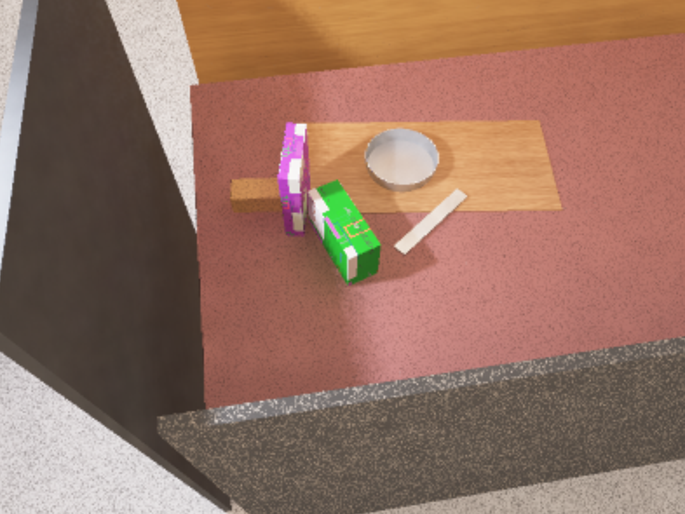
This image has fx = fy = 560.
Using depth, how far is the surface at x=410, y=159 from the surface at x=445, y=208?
14 centimetres
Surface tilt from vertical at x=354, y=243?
89 deg
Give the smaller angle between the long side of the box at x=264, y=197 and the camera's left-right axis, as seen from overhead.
2 deg
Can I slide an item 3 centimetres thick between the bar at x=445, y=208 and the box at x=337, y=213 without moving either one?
yes
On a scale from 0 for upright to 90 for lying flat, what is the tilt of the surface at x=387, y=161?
90 deg
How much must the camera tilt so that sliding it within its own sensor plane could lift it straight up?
58 deg
